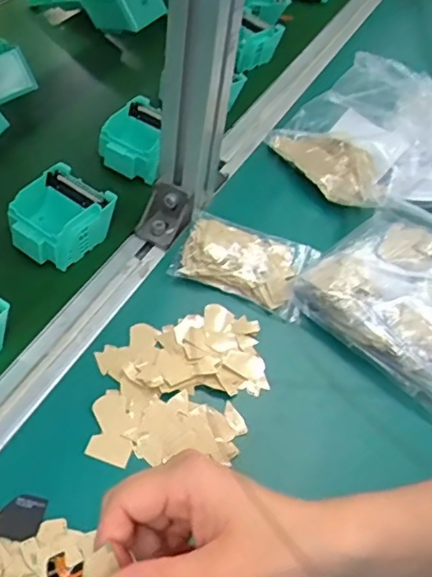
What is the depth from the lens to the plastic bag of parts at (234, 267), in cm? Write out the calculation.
Opposite edges: (169, 267), (298, 318)
Actual size across the line of sight ≈ 12.0 cm
Apparent size = √((298 − 169)² + (318 − 267)²) = 139 px
Focal length ≈ 560 px
Distance = focal length × actual size ÷ apparent size = 560 × 12.0 ÷ 139 = 48.3 cm
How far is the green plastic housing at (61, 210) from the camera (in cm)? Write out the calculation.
Opposite edges: (19, 191), (102, 242)
Actual size across the line of sight ≈ 8.7 cm
Apparent size = √((102 − 19)² + (242 − 191)²) = 97 px
Distance = focal length × actual size ÷ apparent size = 560 × 8.7 ÷ 97 = 50.2 cm
